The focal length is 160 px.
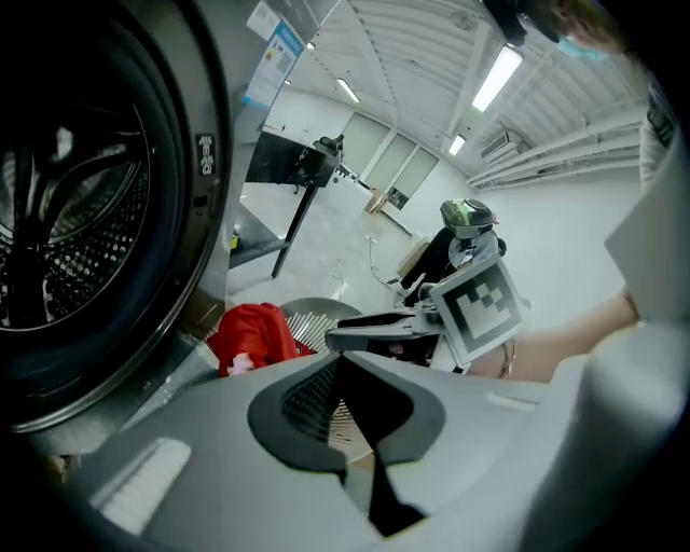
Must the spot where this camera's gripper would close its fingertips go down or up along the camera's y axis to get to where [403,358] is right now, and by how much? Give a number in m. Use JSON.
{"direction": "down", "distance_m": 0.032}

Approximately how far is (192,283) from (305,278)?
1107 mm

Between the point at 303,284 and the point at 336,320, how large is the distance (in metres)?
0.885

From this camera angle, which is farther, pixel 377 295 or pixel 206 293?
pixel 377 295

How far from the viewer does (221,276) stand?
0.341 metres

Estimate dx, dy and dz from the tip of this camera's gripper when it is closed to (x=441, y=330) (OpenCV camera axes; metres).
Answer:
(0.080, -0.003, 0.017)

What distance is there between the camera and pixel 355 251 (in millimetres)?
2217

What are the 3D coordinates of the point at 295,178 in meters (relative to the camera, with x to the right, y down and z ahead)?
(-0.168, -0.351, 0.535)

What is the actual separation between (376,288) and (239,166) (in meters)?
1.777

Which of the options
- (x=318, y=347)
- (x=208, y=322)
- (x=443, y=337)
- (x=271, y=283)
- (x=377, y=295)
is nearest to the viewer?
(x=443, y=337)

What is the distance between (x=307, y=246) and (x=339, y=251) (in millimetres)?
429

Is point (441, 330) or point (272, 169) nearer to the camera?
point (441, 330)

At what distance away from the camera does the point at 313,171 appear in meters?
0.580

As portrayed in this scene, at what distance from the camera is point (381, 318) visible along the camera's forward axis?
0.204 m

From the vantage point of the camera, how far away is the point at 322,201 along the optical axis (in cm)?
306.5

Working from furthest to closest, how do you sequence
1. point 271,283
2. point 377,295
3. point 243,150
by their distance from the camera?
point 377,295, point 271,283, point 243,150

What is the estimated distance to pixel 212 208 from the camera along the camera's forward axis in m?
0.201

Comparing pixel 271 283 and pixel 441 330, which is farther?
pixel 271 283

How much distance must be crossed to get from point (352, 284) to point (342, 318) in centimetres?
120.7

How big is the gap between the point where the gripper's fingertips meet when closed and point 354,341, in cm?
5.6

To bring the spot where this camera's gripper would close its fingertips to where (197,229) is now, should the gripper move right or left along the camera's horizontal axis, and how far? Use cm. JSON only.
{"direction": "left", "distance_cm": 23.0}

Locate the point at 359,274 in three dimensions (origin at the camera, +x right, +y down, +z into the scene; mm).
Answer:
(201, 2, 1861)

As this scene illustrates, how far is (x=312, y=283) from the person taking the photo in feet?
4.452

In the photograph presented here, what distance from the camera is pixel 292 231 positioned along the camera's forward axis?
34.42 inches

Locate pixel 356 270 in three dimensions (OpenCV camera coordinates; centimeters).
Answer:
(16.6, -4.8, 188.4)

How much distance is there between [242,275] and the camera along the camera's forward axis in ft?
3.313

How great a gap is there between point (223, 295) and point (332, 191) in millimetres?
3047
